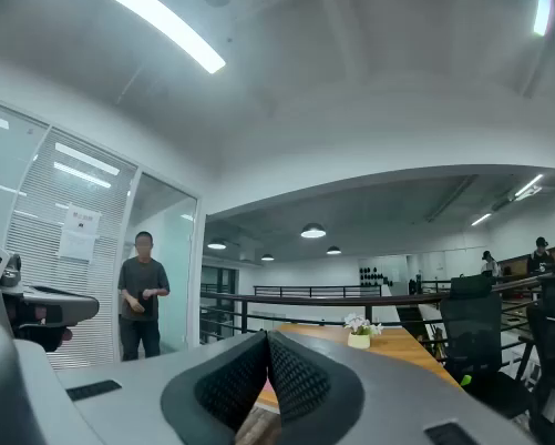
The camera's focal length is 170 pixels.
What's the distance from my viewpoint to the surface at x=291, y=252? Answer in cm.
774.0
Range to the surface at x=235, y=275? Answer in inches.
319.5
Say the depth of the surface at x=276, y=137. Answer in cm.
246.4
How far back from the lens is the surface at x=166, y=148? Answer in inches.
83.0
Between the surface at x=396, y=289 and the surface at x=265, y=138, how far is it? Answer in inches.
308.9
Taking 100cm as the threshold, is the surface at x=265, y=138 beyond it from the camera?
yep
